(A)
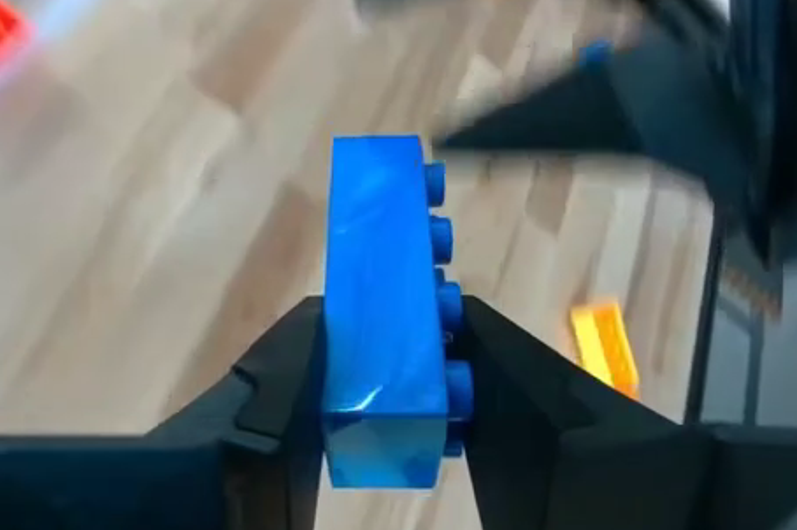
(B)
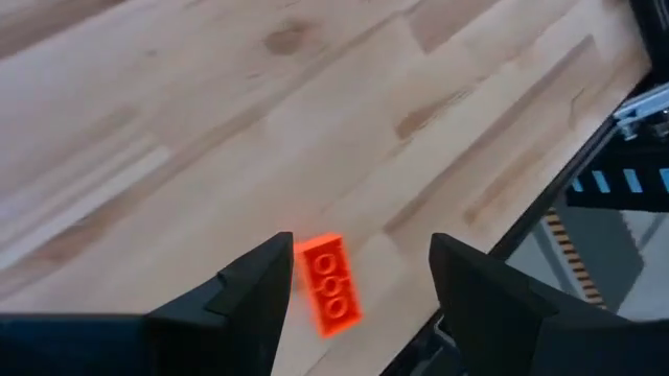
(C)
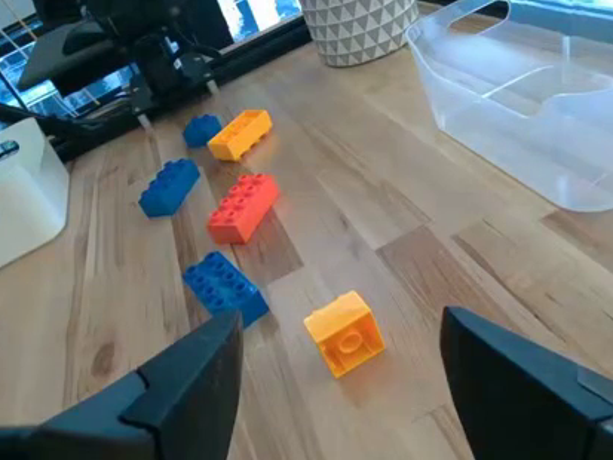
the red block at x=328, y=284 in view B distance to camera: 227 millimeters
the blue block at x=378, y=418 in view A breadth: 19 millimeters
